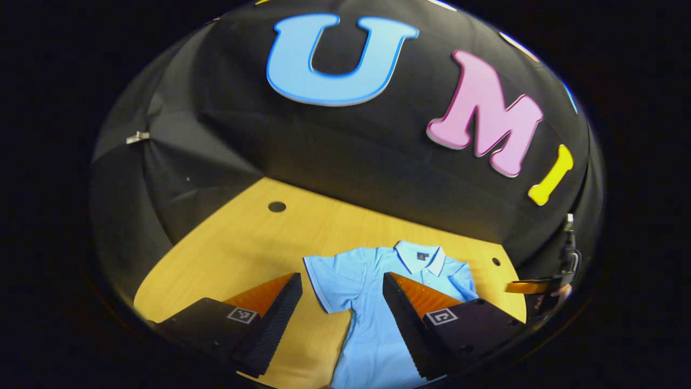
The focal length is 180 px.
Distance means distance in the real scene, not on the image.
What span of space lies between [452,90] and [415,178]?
0.876ft

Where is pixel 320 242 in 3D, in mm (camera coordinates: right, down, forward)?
(-55, 117, 398)

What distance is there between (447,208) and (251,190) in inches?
24.50

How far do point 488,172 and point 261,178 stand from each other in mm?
702

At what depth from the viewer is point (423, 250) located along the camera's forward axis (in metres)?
0.438

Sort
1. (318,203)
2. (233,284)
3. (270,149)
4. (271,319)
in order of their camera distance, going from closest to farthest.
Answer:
(271,319) < (233,284) < (270,149) < (318,203)

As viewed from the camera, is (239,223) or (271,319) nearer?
(271,319)

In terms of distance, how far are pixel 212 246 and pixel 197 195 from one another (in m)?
0.345

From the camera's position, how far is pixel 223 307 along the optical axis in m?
0.060

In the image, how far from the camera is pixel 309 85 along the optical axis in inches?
10.89

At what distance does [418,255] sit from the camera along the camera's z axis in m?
0.421

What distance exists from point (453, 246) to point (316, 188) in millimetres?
503

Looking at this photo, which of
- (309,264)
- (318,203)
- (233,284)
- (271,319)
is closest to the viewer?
(271,319)

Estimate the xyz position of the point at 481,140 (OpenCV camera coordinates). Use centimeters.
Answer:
(32.2, -15.8, 28.5)

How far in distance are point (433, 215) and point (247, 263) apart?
527 mm

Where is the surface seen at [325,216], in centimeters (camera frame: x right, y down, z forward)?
(-5.3, 5.4, 48.5)

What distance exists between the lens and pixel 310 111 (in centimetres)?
33.6

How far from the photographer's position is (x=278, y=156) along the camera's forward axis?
0.438 m

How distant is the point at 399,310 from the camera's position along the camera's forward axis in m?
0.092

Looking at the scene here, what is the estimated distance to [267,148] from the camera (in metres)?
0.421

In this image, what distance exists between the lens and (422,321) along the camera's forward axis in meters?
0.063

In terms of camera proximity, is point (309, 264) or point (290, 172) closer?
point (309, 264)
